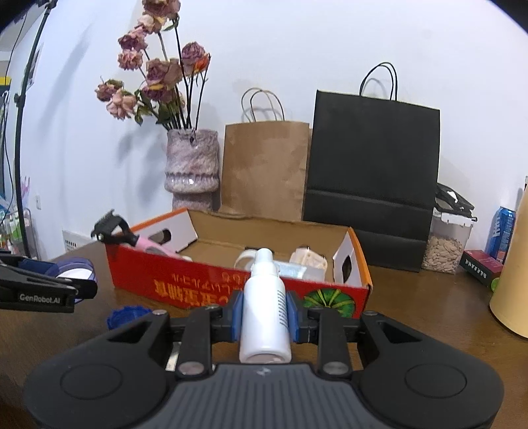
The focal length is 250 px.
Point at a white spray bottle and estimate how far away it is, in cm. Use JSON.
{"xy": [264, 338], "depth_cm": 10.3}
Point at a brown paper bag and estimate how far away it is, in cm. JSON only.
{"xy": [264, 155], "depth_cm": 50.0}
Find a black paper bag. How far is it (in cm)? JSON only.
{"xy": [375, 152], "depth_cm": 39.2}
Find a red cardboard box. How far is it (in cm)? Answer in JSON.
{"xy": [213, 239], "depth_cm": 48.6}
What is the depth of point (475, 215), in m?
0.44
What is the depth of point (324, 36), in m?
0.43
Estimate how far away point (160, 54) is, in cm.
54.7
